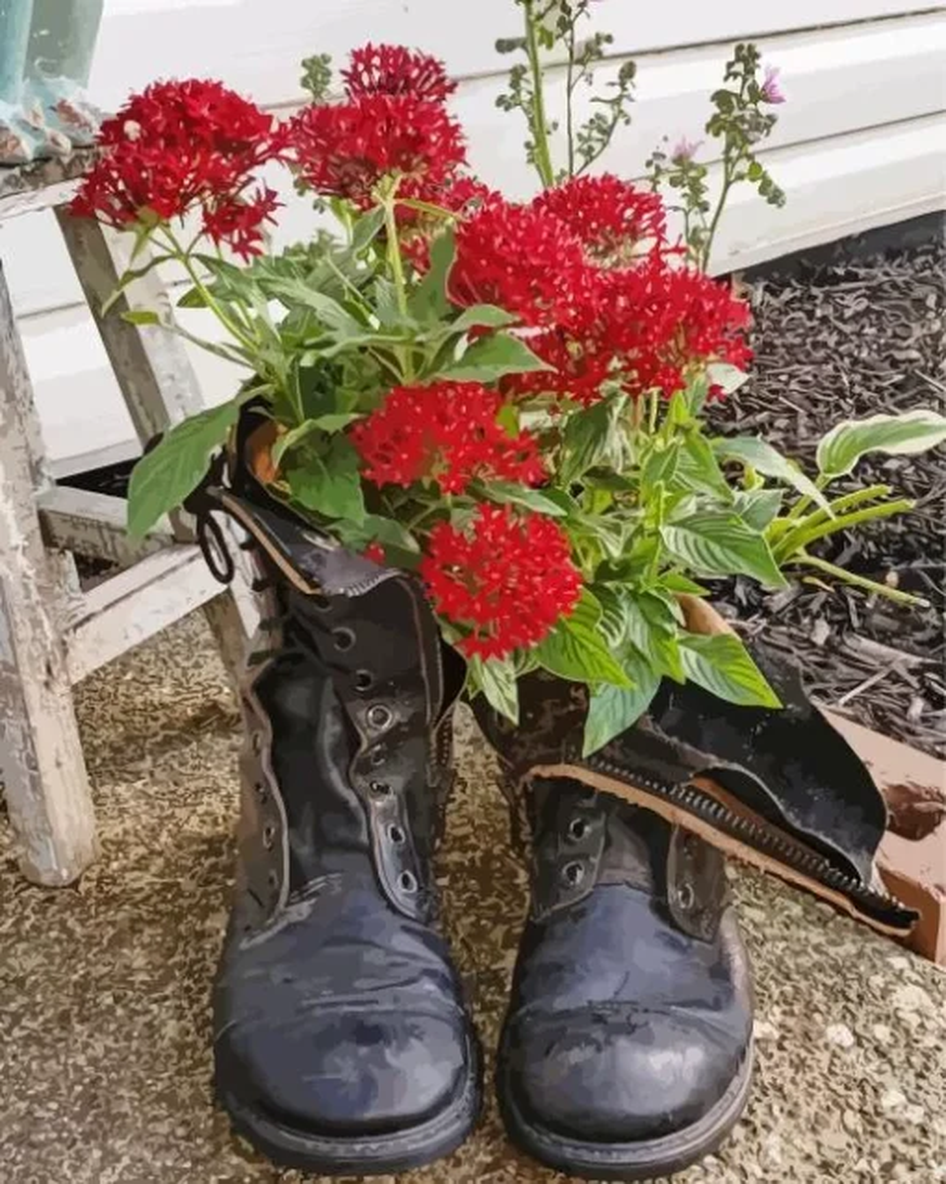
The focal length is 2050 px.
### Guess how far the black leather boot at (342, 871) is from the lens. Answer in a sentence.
The distance from the camera to the black leather boot at (342, 871) is 36 inches.

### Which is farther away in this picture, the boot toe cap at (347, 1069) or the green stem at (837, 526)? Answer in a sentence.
Of the boot toe cap at (347, 1069) and the green stem at (837, 526), the more distant from the viewpoint is the green stem.

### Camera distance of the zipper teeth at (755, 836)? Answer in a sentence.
The estimated depth of the zipper teeth at (755, 836) from the camera is 36 inches.

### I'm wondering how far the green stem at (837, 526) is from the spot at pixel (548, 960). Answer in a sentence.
The segment joining the spot at pixel (548, 960) and the green stem at (837, 526) has a length of 11 inches.

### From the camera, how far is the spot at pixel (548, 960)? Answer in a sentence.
The spot at pixel (548, 960) sits 36 inches from the camera.

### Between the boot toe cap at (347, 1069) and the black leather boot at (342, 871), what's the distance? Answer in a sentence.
The estimated distance from the black leather boot at (342, 871) to the boot toe cap at (347, 1069) is 4 inches.

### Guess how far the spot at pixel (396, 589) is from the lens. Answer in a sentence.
From the lens, the spot at pixel (396, 589) is about 34 inches away.

